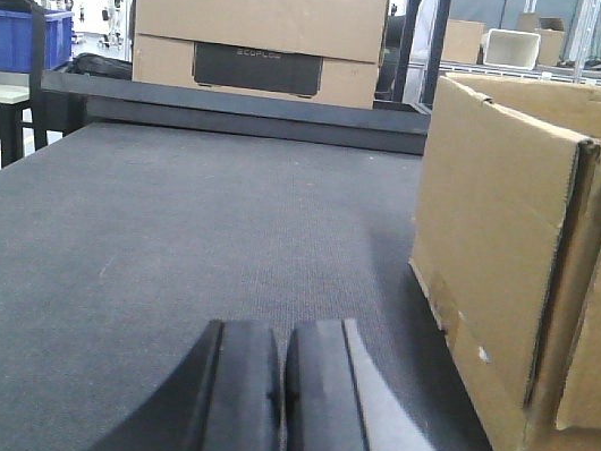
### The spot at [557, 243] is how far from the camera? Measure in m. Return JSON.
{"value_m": 0.270}

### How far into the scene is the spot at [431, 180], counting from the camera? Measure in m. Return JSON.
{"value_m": 0.501}

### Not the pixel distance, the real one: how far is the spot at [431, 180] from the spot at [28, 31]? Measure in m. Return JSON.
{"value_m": 1.164}

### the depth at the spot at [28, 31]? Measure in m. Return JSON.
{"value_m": 1.280}

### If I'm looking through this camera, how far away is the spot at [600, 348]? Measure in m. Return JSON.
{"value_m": 0.270}

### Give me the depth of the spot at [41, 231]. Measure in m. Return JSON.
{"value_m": 0.530}

